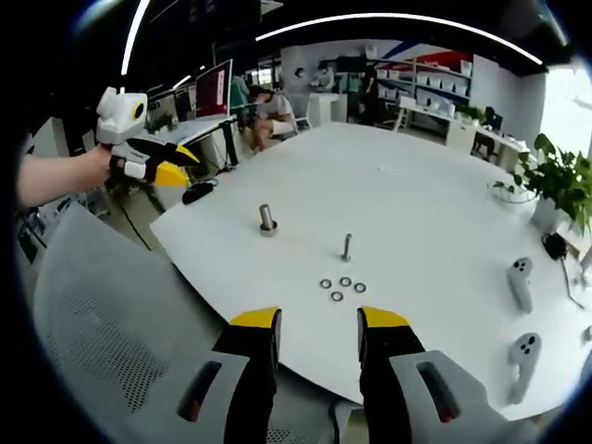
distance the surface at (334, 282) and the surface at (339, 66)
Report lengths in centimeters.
504.6 centimeters
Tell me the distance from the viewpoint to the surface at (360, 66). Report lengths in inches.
130.5 inches
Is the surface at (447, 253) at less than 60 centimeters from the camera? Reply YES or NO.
YES
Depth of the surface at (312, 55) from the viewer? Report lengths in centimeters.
384.9 centimeters
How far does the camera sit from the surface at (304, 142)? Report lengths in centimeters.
82.8 centimeters
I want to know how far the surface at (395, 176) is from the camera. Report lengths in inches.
22.2 inches
